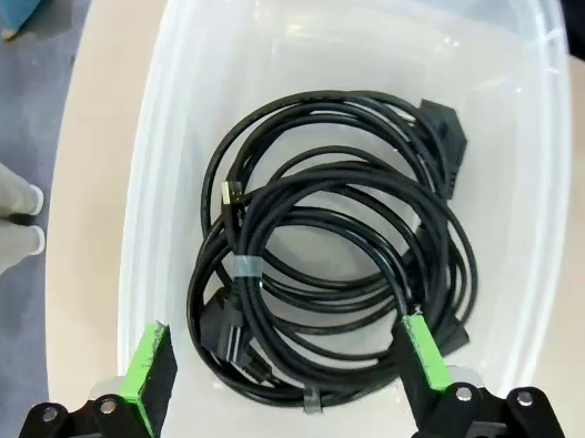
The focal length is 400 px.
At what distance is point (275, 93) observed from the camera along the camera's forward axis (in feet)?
0.90

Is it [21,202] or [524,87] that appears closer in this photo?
[524,87]

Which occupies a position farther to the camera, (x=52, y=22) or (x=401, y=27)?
(x=52, y=22)

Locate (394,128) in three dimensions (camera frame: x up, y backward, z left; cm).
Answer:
(5.6, -23.7, -6.2)

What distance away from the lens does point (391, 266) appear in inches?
8.89

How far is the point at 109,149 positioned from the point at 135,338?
0.17m

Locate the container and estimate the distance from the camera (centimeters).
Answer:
(532, 177), 19.4 centimeters

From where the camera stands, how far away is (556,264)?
7.08 inches

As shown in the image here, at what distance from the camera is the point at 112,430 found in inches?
3.27

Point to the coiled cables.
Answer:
(332, 248)

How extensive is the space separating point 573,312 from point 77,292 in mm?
431

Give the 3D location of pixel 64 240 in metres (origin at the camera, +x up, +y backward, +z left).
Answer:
(-0.015, -0.275, 0.174)

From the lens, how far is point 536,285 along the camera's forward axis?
0.18 metres

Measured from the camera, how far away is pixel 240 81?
0.887 feet

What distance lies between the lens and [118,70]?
0.898ft

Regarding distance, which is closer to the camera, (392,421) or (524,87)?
(524,87)

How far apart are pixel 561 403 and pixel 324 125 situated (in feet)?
1.15

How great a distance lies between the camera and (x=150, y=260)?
16.5cm
